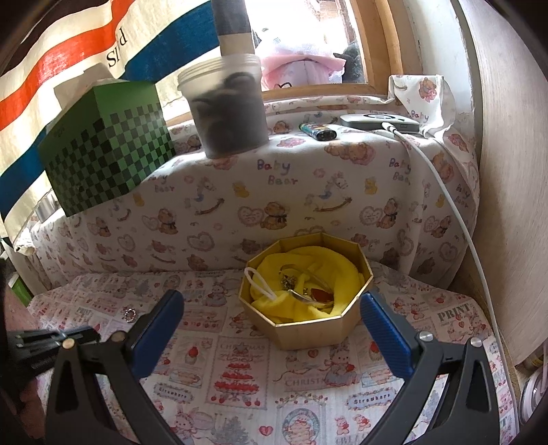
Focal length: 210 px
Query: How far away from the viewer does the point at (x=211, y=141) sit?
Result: 0.196 meters
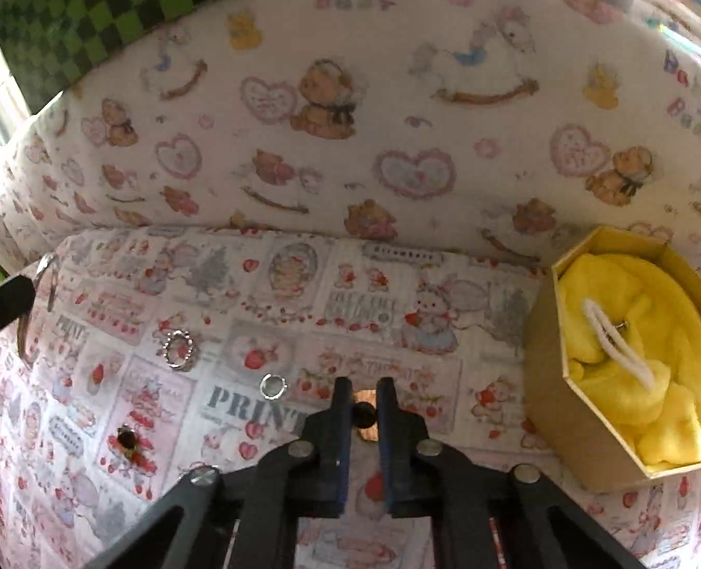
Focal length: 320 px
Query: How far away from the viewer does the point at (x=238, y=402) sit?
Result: 0.131 meters
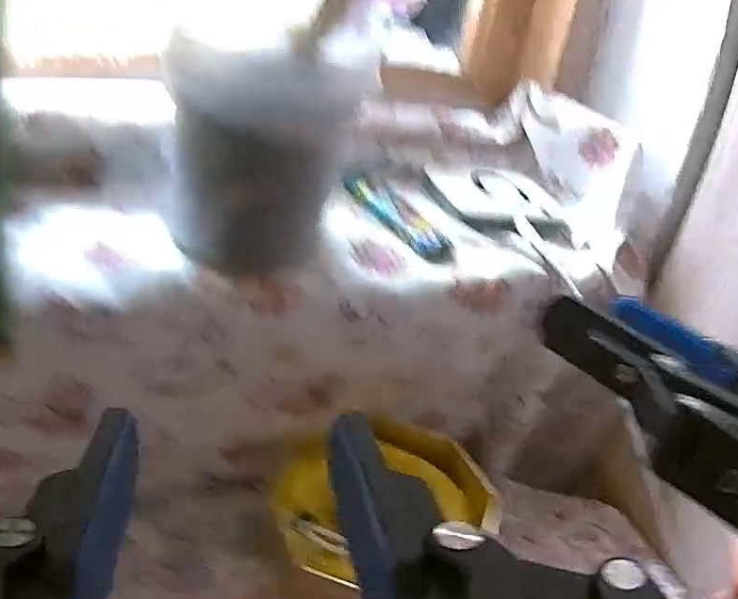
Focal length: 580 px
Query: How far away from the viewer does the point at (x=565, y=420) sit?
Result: 0.464 meters
